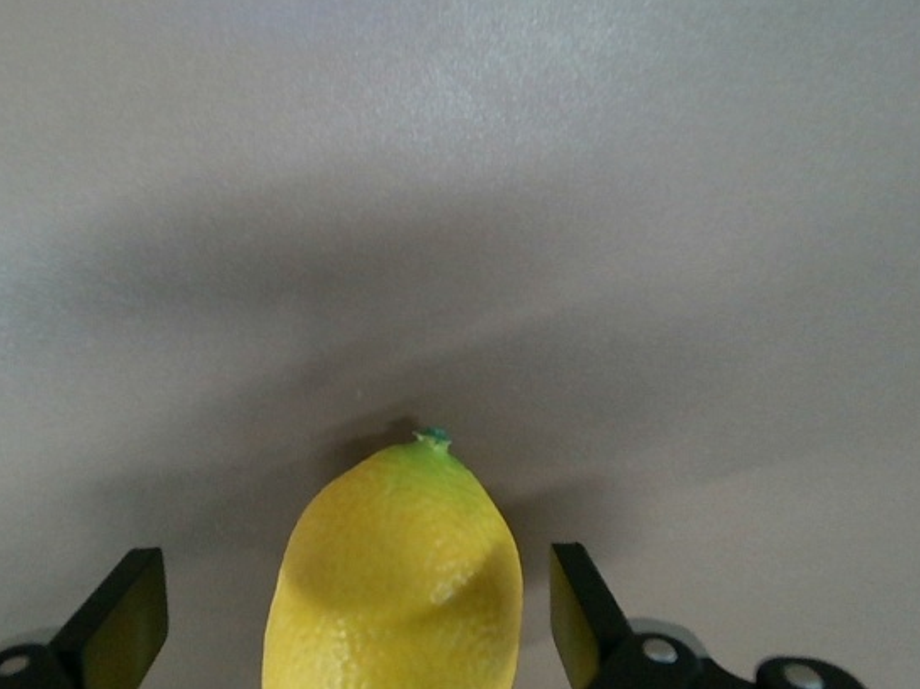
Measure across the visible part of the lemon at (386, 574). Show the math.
True span ≈ 5.8 cm
Edges: (279, 574), (520, 574)
Span in pixels = 520 - 279 = 241 px
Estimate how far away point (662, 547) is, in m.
0.193
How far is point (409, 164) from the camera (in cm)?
16.8
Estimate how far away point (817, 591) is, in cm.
19.6
